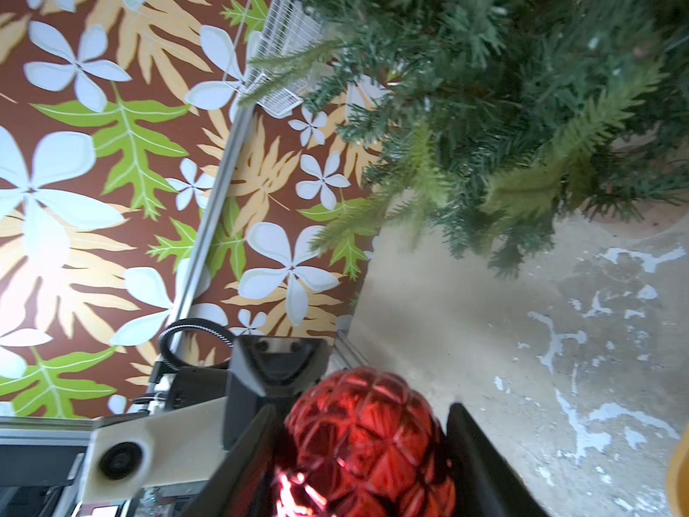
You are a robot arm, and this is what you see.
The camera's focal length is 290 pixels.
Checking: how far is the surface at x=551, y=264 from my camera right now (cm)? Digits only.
36.2
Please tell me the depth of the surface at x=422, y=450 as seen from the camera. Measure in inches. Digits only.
3.1
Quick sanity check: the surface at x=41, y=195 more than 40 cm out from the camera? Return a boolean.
true
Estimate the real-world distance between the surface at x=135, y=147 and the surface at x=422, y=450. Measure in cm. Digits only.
73.5
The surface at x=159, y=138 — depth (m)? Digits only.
0.620
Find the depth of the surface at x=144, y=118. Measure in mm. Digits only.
606
